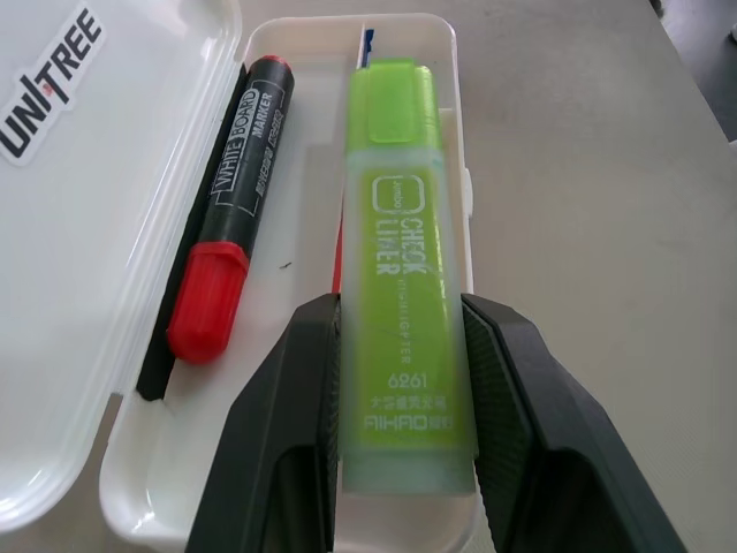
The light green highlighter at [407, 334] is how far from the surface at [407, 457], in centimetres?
2.1cm
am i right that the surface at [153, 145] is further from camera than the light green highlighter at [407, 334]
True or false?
True
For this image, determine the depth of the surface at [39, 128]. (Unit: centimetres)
11.3cm
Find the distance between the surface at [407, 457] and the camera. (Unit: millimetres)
77mm
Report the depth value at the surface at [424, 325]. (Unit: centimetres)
8.4cm
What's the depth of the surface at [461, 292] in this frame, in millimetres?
101mm
